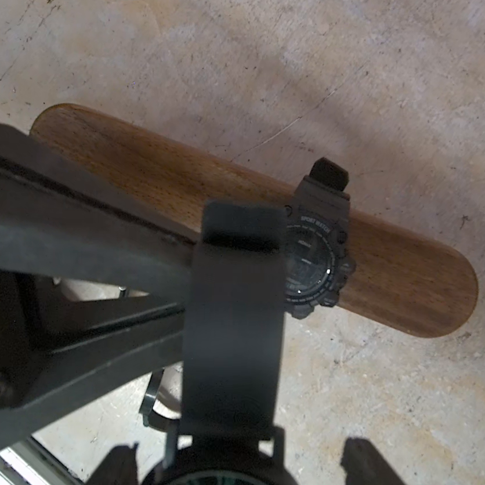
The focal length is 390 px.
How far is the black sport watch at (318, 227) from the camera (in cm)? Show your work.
Physical size ≈ 7.3 cm
Opposite edges: (318, 161), (319, 305)
Size in pixels = √((319 − 318)² + (305 − 161)²) = 144 px
Depth = focal length × physical size ÷ size in pixels = 390 × 7.3 ÷ 144 = 19.8 cm
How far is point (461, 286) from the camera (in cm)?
20.4
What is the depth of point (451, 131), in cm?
29.1
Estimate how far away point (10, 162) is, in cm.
8.2
